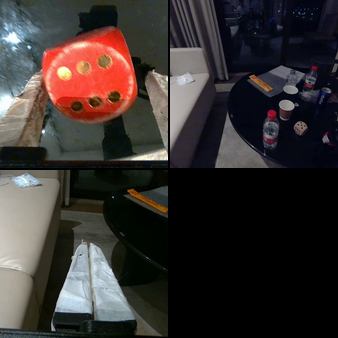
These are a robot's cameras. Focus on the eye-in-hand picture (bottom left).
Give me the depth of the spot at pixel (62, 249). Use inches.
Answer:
It's 45.2 inches away.
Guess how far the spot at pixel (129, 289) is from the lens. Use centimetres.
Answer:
Maybe 94.2 centimetres.
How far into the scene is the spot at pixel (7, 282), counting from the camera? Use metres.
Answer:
That's 0.374 metres.
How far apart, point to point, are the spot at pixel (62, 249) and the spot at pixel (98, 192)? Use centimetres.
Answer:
roughly 106.7 centimetres
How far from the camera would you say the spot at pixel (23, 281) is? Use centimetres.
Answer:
It's 38.9 centimetres away.
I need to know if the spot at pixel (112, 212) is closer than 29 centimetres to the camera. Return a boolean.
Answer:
false
